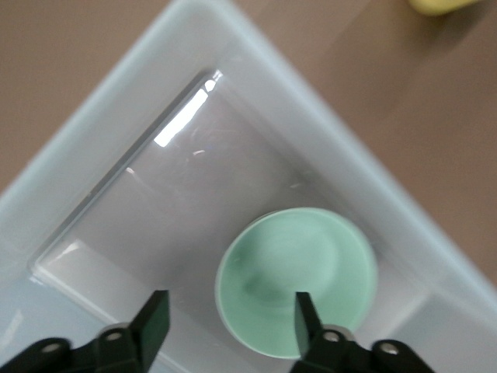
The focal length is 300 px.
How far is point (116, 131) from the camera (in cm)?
18.3
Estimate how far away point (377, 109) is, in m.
0.261
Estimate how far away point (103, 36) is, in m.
0.227
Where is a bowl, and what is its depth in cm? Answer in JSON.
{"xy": [295, 280], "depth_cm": 27.6}
